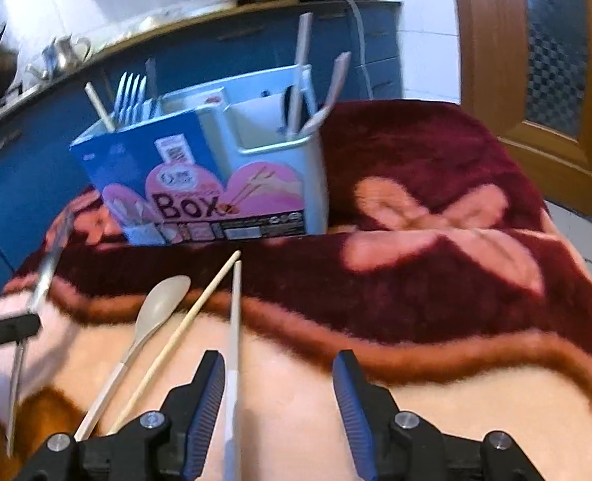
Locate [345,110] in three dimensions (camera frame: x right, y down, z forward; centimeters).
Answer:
(7.3, -19.0, 44.8)

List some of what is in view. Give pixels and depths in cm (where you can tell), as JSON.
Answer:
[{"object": "white chopstick", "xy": [232, 386]}, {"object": "utensil box", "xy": [202, 183], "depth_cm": 21.1}]

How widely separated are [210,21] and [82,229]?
611 mm

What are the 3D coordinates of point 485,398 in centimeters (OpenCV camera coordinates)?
(9.3, 7.2, 12.4)

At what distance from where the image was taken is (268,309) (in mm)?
190

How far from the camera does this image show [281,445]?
4.98 inches

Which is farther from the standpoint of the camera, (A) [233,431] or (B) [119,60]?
(B) [119,60]

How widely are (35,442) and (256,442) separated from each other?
0.156m

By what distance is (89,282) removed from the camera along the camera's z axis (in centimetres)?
24.1

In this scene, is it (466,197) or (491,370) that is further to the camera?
(466,197)

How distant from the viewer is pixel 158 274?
0.767 ft

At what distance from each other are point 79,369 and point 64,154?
1.824 ft

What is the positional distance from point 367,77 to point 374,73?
5.4 cm

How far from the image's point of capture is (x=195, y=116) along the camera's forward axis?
0.575 ft

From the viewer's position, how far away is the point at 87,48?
29.96 inches

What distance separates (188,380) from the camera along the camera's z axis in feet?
0.526

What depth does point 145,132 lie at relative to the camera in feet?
0.601

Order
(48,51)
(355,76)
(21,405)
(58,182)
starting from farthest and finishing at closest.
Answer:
(355,76) → (48,51) → (58,182) → (21,405)
